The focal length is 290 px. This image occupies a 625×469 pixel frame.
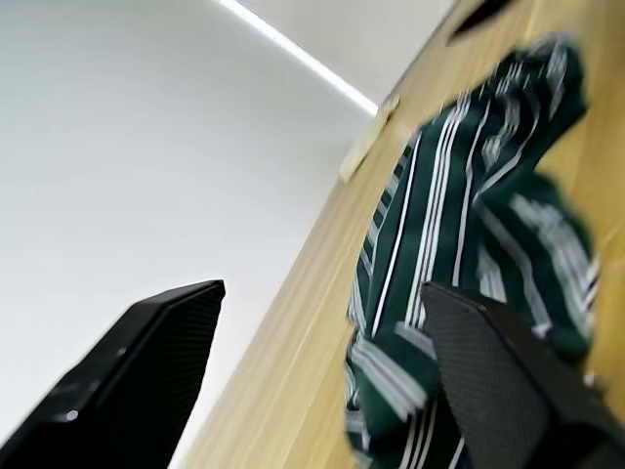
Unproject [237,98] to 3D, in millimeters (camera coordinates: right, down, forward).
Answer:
(-209, -414, 790)

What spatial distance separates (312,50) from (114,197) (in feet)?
2.43

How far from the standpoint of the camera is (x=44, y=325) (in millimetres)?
532

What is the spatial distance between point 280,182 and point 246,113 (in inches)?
8.06

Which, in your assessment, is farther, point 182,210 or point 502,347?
point 182,210

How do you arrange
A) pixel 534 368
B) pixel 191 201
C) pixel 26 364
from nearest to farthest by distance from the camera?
pixel 534 368 → pixel 26 364 → pixel 191 201

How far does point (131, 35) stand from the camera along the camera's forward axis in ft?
2.38

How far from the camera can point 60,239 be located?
565 mm

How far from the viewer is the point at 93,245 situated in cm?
58.4

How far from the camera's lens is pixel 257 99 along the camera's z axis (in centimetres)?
81.1

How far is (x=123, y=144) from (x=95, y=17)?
0.35 meters

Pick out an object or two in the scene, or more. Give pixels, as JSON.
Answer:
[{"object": "cloth", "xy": [469, 226]}]

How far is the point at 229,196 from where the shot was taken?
0.72 metres

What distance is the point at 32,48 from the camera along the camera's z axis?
63.7 centimetres

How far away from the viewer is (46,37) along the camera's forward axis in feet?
2.14

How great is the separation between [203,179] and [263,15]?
1.941 ft

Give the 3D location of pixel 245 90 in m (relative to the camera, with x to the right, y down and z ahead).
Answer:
(-0.192, -0.443, 0.803)

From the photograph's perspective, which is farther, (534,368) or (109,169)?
(109,169)
